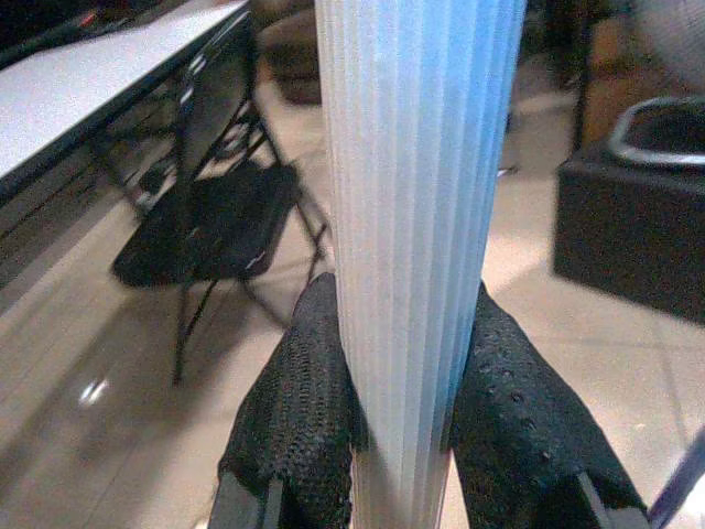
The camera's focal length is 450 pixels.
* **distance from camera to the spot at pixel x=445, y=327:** 0.06 meters.
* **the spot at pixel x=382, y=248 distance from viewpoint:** 0.06 meters.
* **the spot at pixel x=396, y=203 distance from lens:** 0.06 meters.
